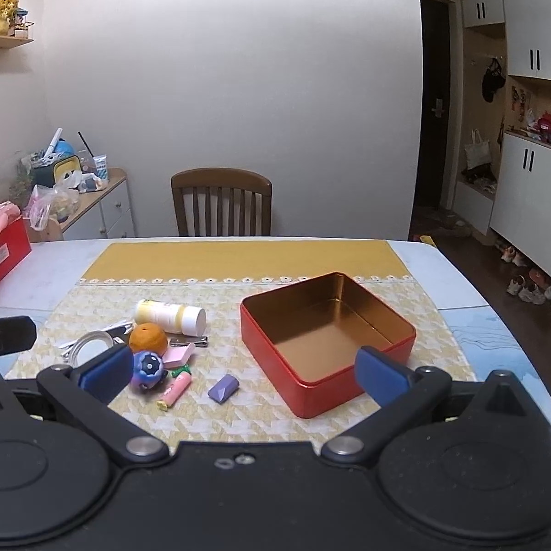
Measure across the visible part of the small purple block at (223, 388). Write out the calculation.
Actual size ≈ 3.8 cm
Edge pixels: (213, 399), (235, 377)
Size in pixels = sqrt((235 - 213)^2 + (399 - 377)^2) = 31 px
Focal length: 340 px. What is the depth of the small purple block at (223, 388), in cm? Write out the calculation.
Depth = focal length * actual size / size in pixels = 340 * 3.8 / 31 = 41.7 cm
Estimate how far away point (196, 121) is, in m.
1.264
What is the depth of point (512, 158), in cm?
181.7
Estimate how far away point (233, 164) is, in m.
1.352
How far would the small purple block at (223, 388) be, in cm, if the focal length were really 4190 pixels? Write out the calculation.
Depth = focal length * actual size / size in pixels = 4190 * 3.8 / 31 = 513.6 cm
